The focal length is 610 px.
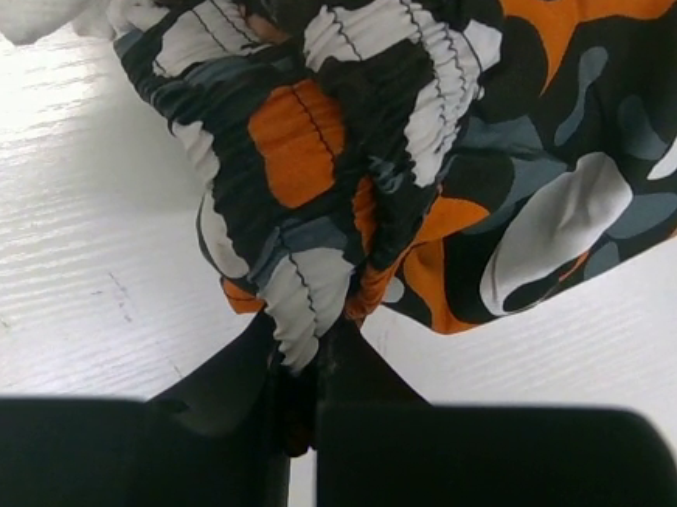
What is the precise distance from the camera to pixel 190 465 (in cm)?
4.5

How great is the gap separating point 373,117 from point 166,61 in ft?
0.140

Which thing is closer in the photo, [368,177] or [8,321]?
[368,177]

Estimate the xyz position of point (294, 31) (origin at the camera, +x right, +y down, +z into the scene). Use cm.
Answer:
(-0.8, -4.0, 10.8)

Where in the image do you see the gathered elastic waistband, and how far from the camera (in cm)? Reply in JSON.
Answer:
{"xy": [305, 309], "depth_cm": 11.2}

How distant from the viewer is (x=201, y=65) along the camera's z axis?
11.3cm

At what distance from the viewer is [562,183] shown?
0.537ft

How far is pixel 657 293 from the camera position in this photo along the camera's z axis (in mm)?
295

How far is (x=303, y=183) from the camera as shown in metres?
0.107

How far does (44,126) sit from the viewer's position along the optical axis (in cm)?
19.2

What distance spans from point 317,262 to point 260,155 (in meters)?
0.022

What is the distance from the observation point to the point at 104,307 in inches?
8.54

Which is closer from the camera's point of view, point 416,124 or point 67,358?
point 416,124

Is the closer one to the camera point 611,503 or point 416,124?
point 611,503

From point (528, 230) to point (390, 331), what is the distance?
0.335ft

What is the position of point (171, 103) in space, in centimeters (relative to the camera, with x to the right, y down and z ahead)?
(-3.1, -2.8, 11.2)

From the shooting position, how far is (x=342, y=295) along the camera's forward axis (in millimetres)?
114
